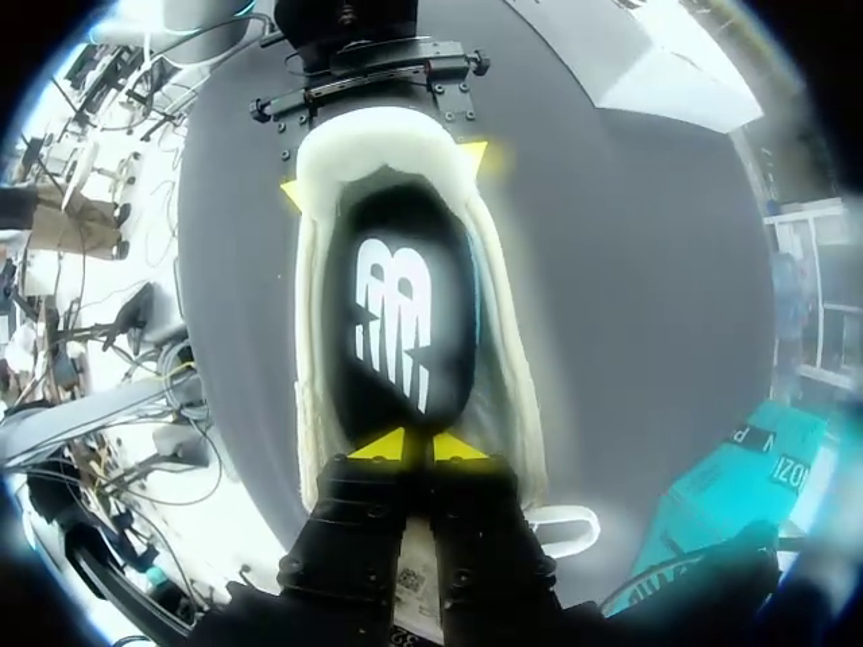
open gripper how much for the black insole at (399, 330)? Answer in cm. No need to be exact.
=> 6 cm, roughly.
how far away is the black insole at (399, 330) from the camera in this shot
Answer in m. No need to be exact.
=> It's roughly 0.10 m from the lens.
